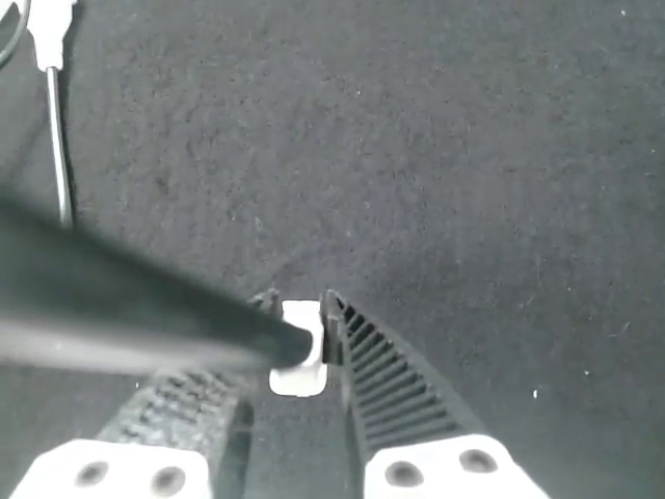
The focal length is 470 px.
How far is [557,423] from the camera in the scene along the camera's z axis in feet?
0.513

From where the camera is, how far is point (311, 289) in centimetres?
17.4

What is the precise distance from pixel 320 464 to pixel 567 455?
8.1 centimetres

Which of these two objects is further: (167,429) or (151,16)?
(151,16)

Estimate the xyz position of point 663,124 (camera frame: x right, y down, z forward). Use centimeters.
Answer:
(12.2, -4.3, 17.1)

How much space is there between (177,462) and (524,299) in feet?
0.425

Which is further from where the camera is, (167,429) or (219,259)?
(219,259)

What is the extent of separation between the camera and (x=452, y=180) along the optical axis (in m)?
0.176

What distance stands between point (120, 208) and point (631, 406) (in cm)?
19.8

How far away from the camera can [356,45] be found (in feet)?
0.627

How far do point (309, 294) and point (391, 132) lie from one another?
70 mm

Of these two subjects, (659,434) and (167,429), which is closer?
(167,429)

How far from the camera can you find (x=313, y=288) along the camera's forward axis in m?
0.174

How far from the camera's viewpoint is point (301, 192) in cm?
18.2

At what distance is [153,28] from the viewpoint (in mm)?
204

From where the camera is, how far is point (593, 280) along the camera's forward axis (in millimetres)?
164

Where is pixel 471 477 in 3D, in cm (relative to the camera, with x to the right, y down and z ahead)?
(2.2, 3.7, 7.4)
